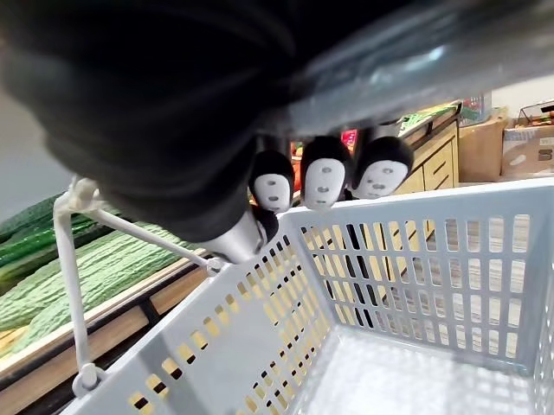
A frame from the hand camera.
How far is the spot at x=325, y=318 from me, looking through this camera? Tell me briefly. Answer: It's 35.4 cm away.
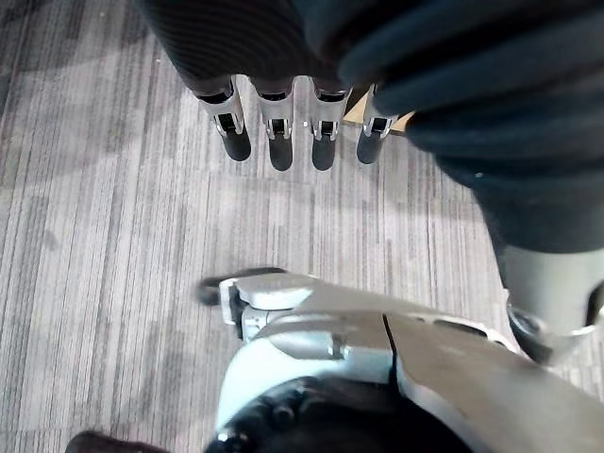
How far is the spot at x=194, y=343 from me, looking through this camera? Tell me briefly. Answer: It's 56.5 cm away.
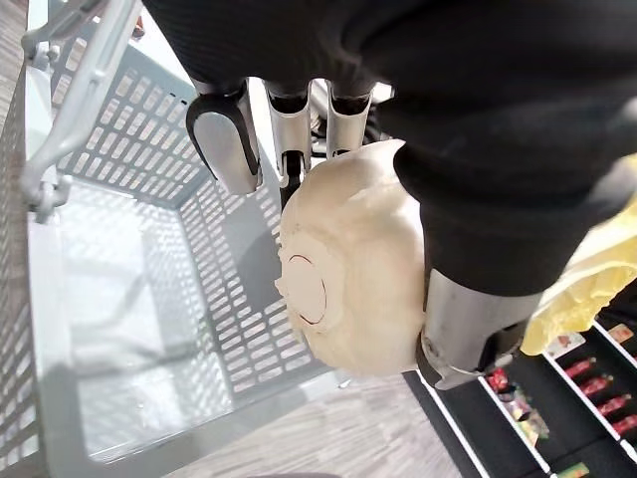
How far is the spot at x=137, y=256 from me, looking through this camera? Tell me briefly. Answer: It's 40.4 cm away.
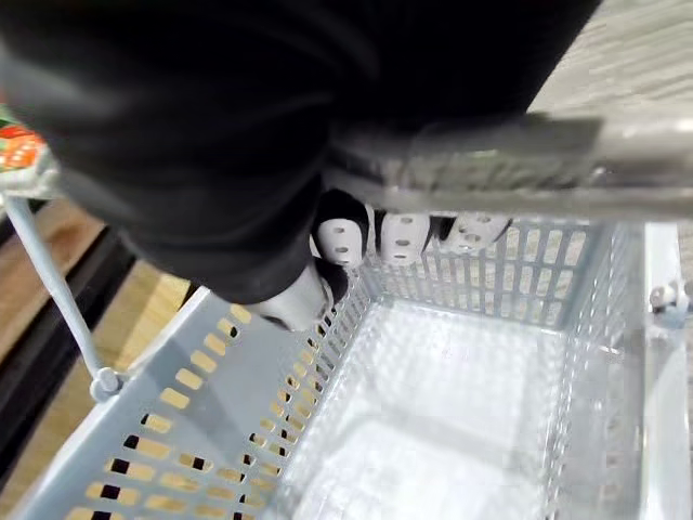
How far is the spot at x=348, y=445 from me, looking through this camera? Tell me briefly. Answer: It's 31.5 cm away.
